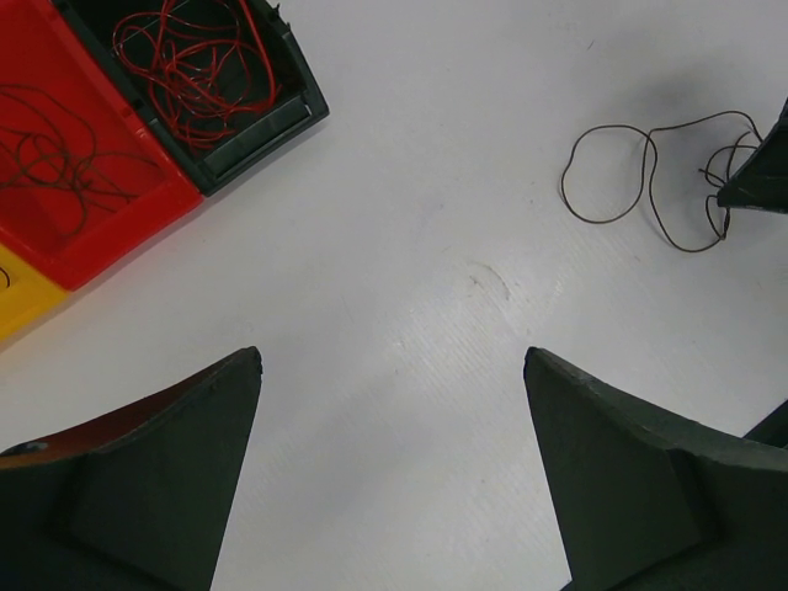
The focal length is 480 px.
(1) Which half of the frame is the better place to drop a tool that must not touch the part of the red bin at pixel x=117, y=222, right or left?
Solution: right
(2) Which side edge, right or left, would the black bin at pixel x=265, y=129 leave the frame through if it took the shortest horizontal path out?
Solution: left
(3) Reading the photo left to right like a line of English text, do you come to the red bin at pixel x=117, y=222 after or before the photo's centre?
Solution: before
